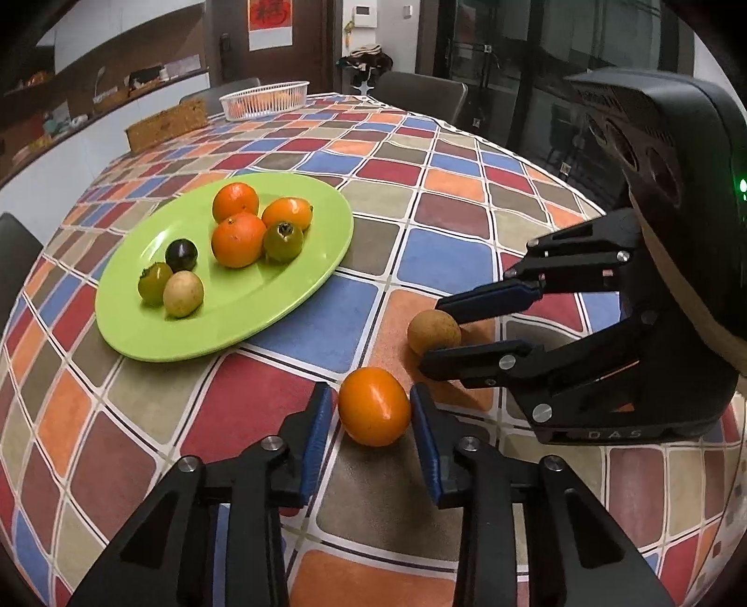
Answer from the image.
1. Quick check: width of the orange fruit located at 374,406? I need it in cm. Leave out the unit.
2.9
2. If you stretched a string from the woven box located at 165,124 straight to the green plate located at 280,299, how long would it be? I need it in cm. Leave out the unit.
82.7
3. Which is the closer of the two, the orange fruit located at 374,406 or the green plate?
orange fruit
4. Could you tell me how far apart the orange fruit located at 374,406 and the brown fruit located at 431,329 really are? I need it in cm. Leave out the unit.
5.1
